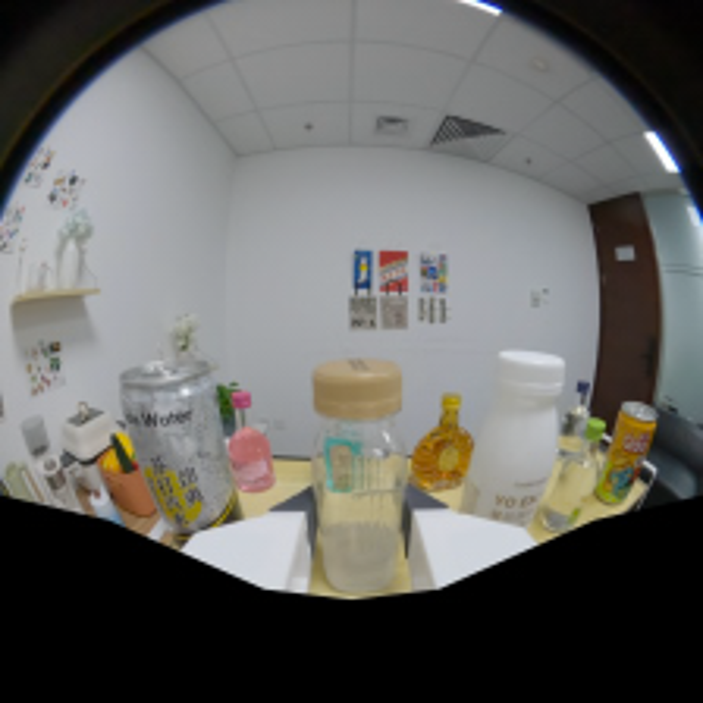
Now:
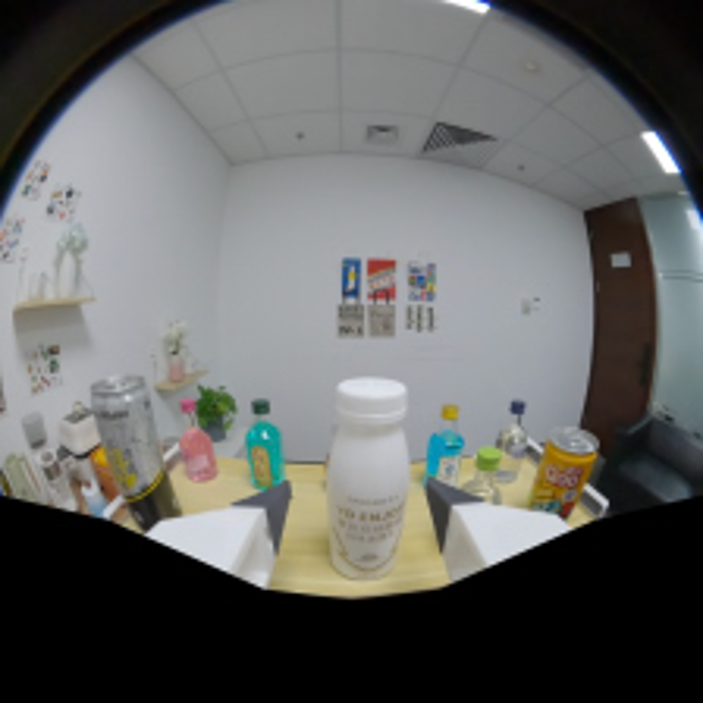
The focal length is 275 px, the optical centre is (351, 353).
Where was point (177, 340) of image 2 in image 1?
[186, 334]
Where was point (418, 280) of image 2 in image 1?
[431, 272]
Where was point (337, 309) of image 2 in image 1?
[349, 301]
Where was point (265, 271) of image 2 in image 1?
[274, 263]
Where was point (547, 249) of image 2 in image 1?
[554, 242]
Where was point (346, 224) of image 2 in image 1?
[357, 215]
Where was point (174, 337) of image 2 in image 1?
[183, 331]
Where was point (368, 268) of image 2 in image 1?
[380, 259]
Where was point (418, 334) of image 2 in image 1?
[431, 325]
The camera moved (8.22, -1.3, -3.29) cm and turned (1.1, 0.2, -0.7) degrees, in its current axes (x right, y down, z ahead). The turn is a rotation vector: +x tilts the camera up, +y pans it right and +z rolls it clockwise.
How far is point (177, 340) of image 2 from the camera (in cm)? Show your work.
Same point in image 1: (186, 334)
Lens distortion: too large to triangulate
Estimated depth: about 119.7 cm
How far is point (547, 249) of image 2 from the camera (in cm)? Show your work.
Same point in image 1: (554, 242)
Lens distortion: too large to triangulate
Estimated depth: about 188.5 cm
